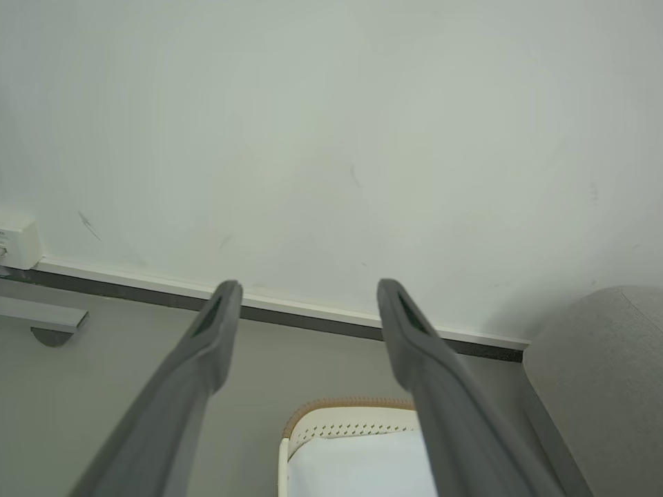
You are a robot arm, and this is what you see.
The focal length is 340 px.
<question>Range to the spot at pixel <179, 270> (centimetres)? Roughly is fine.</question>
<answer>67 centimetres</answer>
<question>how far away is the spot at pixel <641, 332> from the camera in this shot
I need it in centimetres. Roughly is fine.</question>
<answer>51 centimetres</answer>
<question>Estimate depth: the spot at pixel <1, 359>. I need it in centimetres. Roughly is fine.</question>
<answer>51 centimetres</answer>
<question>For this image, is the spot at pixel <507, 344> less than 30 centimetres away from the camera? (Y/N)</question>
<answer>N</answer>
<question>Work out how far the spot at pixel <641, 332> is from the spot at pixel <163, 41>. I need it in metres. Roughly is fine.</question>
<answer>0.81 metres</answer>
